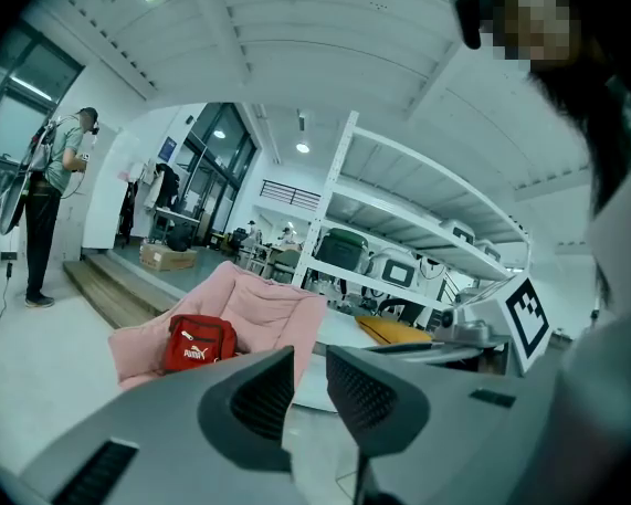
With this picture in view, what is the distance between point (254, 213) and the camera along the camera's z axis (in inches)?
248.97

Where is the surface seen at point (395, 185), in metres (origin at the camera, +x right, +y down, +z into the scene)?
(0.676, -0.579, 1.307)

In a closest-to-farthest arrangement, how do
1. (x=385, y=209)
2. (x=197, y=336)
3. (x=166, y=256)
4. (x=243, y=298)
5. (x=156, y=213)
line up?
(x=197, y=336) < (x=243, y=298) < (x=385, y=209) < (x=166, y=256) < (x=156, y=213)

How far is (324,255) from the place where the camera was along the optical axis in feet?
3.37

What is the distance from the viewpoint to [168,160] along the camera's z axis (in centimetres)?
240.0

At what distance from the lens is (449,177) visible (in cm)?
89.8

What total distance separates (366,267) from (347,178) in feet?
2.87

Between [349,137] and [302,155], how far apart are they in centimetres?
615.5

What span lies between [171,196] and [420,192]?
3.91 m

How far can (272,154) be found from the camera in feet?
20.45

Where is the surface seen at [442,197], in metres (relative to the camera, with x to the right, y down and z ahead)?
(1.029, -0.460, 1.150)

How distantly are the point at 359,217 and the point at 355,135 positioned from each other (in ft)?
1.81

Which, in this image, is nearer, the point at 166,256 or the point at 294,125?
the point at 166,256

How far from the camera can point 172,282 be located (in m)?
1.50

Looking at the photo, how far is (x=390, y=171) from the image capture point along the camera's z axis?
115.7 centimetres

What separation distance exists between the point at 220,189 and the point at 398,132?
5257mm

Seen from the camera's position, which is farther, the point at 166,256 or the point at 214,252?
the point at 214,252

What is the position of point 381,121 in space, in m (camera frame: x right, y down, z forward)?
(0.805, -1.598, 1.675)

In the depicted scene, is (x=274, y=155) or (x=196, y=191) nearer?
(x=196, y=191)

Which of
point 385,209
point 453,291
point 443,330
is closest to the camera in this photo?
point 443,330

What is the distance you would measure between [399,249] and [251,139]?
6.53 metres

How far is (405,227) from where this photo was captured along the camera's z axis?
1.05 m

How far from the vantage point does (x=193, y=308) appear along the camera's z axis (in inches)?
25.03
